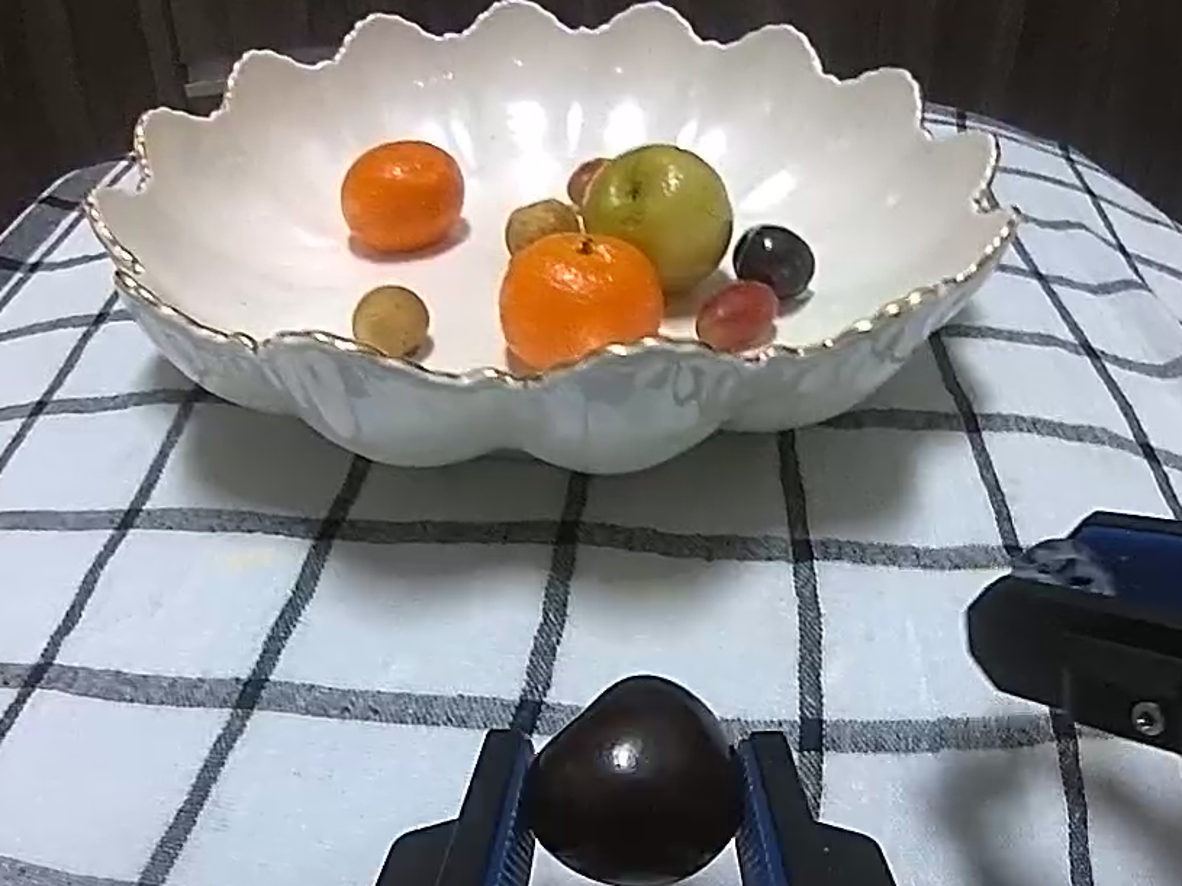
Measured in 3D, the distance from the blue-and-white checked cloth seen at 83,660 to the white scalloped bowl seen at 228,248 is 153 mm.
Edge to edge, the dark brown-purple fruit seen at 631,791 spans 27 mm.
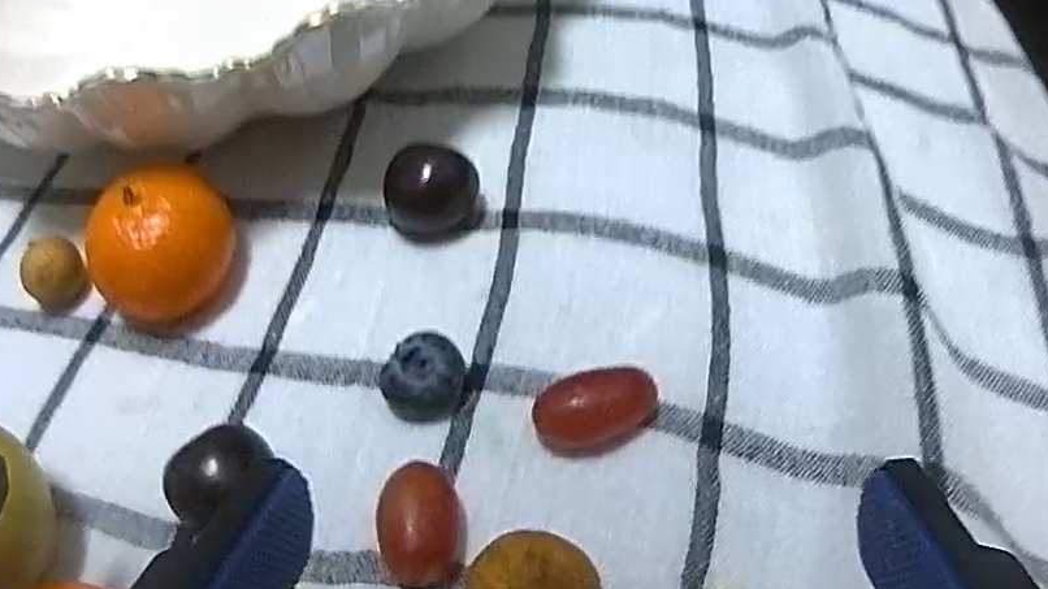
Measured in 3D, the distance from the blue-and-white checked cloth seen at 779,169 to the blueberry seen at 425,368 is 125 mm.
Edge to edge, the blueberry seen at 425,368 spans 20 mm.
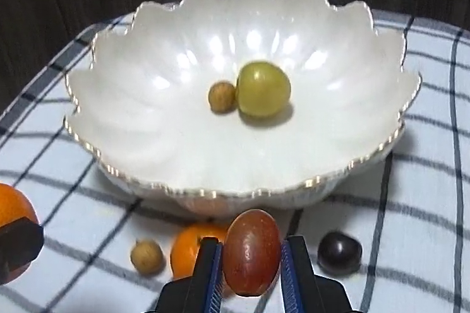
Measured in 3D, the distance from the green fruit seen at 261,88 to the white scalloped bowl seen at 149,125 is 108 mm.
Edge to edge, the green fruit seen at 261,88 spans 44 mm.
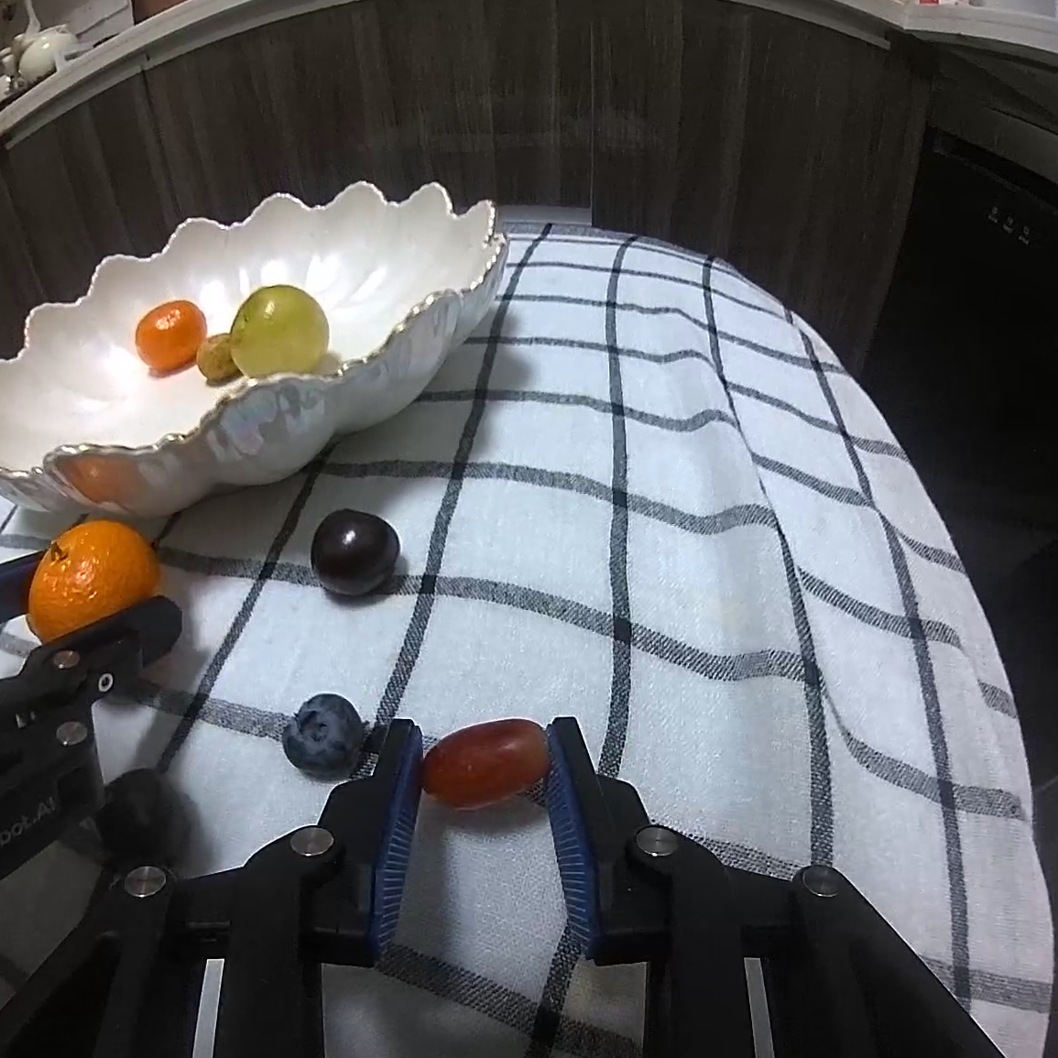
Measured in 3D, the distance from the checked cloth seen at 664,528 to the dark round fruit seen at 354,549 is 100 mm.
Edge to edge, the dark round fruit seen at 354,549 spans 27 mm.
